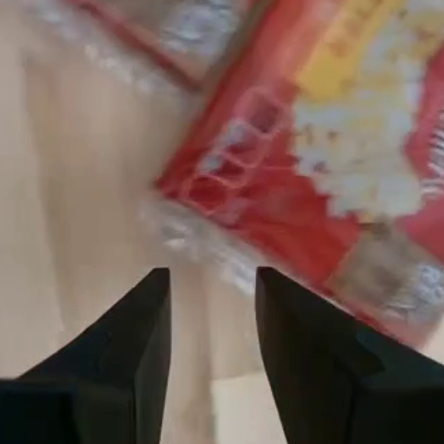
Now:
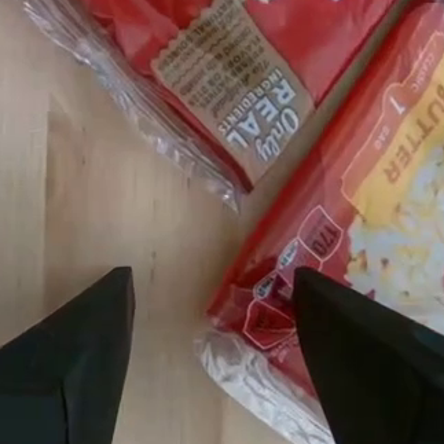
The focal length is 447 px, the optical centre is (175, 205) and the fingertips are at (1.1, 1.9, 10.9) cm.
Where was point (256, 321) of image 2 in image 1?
[200, 189]
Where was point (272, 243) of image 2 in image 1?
[215, 125]
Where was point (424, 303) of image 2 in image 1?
[377, 170]
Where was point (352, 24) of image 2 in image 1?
out of view
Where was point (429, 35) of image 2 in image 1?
out of view
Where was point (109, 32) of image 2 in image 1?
out of view
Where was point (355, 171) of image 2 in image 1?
[296, 51]
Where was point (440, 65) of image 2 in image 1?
out of view
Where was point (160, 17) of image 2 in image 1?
out of view
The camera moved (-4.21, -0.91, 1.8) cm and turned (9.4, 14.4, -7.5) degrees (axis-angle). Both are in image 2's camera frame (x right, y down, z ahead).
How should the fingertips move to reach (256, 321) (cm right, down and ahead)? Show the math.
In image 1: (200, 189)
Lens distortion: small
Without the rotation = (200, 189) rotated by (-9.4, -14.4, 7.5) degrees = (83, 259)
Shift in x = 83 - 256 = -173 px
Pixels from centre = 83 - 175 = -92 px
Depth = (focal length · move right - pixels from centre · move ahead) / shift = (447 · (-4.21) - (-92) · 1.8) / (-173) = (-1881.87 - (-165.6)) / (-173) = -1716.27 / (-173) = 9.9 cm
Right of the camera = (x - centre x) · depth / focal length = (256 - 175) · 9.9 / 447 = 1.8 cm
Down from the camera = (y - centre y) · depth / focal length = (321 - 205) · 9.9 / 447 = 2.6 cm
Offset = (right, down, depth) - fingertips = (1.8, 2.6, 9.9) - (1.1, 1.9, 10.9) = (0.7, 0.7, -1.0) cm
Between the fingers? yes
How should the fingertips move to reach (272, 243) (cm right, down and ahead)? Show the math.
In image 1: (215, 125)
Lens distortion: small
Without the rotation = (215, 125) rotated by (-9.4, -14.4, 7.5) degrees = (108, 198)
Shift in x = 108 - 272 = -164 px
Pixels from centre = 108 - 175 = -67 px
Depth = (focal length · move right - pixels from centre · move ahead) / shift = (447 · (-4.21) - (-67) · 1.8) / (-164) = (-1881.87 - (-120.6)) / (-164) = -1761.27 / (-164) = 10.7 cm
Right of the camera = (x - centre x) · depth / focal length = (272 - 175) · 10.7 / 447 = 2.3 cm
Down from the camera = (y - centre y) · depth / focal length = (243 - 205) · 10.7 / 447 = 0.9 cm
Offset = (right, down, depth) - fingertips = (2.3, 0.9, 10.7) - (1.1, 1.9, 10.9) = (1.2, -1.0, -0.2) cm
Between the fingers? yes
